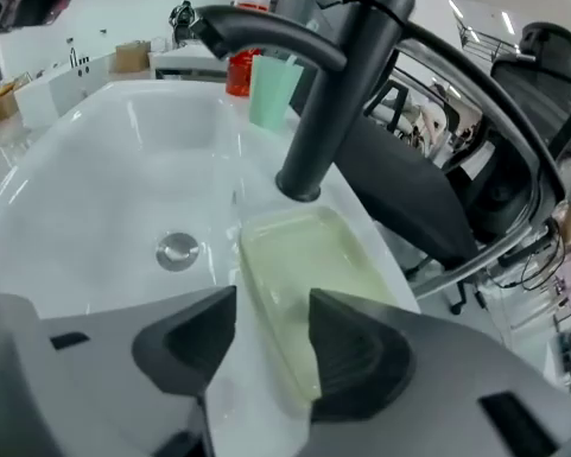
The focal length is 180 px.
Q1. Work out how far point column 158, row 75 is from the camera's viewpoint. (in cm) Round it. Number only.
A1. 44

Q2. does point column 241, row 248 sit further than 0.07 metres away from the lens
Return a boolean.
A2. True

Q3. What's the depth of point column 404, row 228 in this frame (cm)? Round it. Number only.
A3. 28

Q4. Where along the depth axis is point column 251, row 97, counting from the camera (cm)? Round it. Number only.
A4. 21

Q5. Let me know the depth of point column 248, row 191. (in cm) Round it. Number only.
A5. 16

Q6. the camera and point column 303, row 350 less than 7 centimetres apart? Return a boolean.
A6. False

